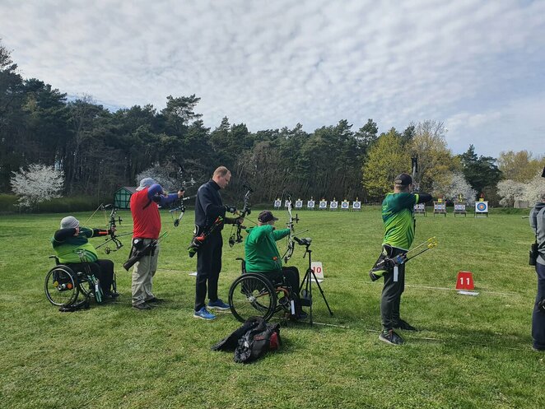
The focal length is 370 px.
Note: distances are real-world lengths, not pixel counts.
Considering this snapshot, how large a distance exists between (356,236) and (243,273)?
10.9 metres

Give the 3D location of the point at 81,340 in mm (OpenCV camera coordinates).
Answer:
(-2129, 1518, 4188)

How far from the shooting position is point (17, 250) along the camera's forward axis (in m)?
10.8

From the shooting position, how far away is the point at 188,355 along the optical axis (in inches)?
149

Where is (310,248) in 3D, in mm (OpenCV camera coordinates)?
(1256, 1431, 12297)

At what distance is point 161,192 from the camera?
5312 millimetres

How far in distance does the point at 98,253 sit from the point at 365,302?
26.7 ft

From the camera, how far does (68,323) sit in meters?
4.71

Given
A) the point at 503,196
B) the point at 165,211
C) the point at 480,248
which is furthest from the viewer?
the point at 503,196

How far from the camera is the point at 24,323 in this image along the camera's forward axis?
4.72m

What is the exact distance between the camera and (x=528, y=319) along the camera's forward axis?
5023mm

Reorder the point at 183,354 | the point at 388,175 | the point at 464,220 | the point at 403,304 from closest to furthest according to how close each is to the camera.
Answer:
the point at 183,354, the point at 403,304, the point at 464,220, the point at 388,175

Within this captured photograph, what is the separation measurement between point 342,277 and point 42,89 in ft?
165

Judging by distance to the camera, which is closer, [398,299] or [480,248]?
[398,299]

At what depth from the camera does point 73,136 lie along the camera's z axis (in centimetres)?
4409

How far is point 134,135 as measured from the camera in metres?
46.3

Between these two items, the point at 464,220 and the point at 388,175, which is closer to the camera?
the point at 464,220

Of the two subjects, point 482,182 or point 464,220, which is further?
point 482,182

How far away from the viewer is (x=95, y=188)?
4591 centimetres

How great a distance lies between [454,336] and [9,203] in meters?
37.4

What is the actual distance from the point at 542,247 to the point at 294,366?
9.47ft

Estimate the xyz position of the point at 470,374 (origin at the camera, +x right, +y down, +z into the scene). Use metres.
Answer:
(1.78, 1.53, 3.38)

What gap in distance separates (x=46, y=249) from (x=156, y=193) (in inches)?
310
